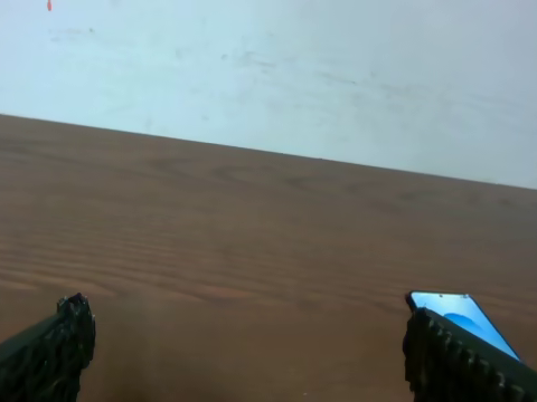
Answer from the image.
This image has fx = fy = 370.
Q: Does the TCP fall short of the phone after 11 centimeters along its heading? (Y/N)
A: Y
Q: what's the side-to-side gap from the fingers to the phone
Round it.
A: 21 centimeters to the right
